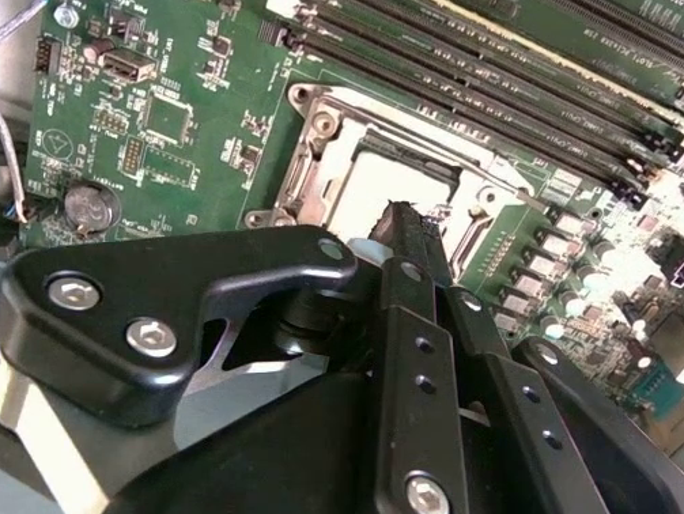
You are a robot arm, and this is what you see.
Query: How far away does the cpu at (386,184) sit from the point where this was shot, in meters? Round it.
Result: Approximately 0.21 m.
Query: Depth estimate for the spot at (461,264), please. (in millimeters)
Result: 225 mm, roughly.
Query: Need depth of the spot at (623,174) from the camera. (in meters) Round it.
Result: I'd say 0.20 m.
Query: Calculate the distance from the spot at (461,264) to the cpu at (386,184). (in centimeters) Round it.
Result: Somewhere around 5 cm.
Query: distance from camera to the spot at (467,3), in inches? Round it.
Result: Approximately 7 in.
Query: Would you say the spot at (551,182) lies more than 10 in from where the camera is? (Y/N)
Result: N
